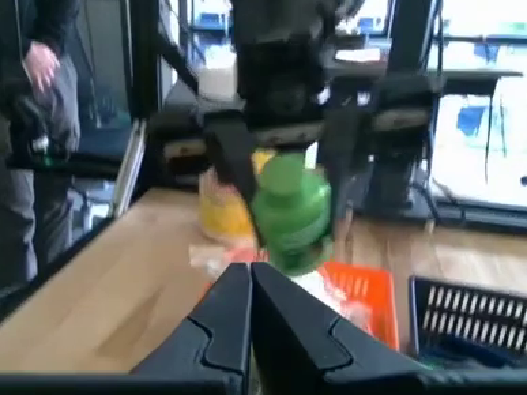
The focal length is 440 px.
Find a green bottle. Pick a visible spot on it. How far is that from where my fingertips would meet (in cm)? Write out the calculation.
Where the fingertips would meet: pixel (255, 277), depth ≈ 10.9 cm
Green bottle: pixel (290, 207), depth ≈ 20.3 cm
Forward = object depth − fingertip depth = 20.3 − 10.9 = 9.4 cm
Right of the fingertips ≈ 2.5 cm
Down from the fingertips ≈ -1.6 cm
Straight-line distance = √(forward² + right² + down²) = √(9.4² + 2.5² + (-1.6)²) = 9.9 cm
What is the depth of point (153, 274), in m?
0.496
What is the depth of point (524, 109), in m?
2.973
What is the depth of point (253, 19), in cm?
26.6
